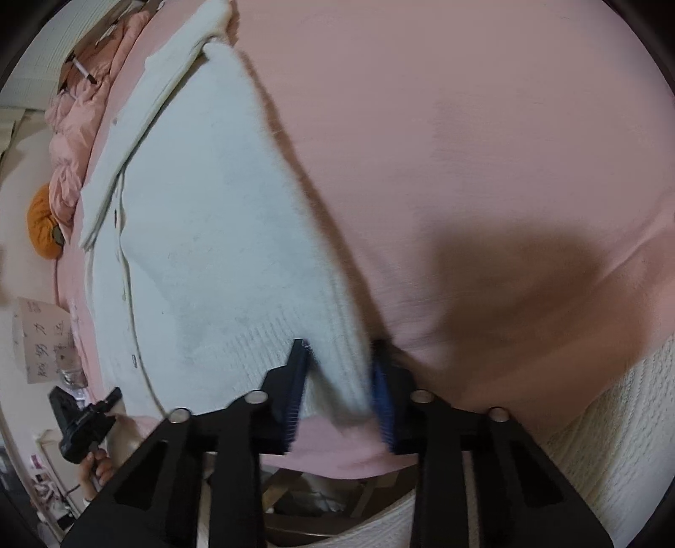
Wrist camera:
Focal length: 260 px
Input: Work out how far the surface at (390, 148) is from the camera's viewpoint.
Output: I'd estimate 10.1cm.
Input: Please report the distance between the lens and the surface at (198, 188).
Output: Somewhere near 15.0cm.
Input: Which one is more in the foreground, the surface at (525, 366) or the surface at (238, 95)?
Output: It looks like the surface at (525, 366) is nearer.
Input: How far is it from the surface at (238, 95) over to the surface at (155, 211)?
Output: That's roughly 11.9cm.
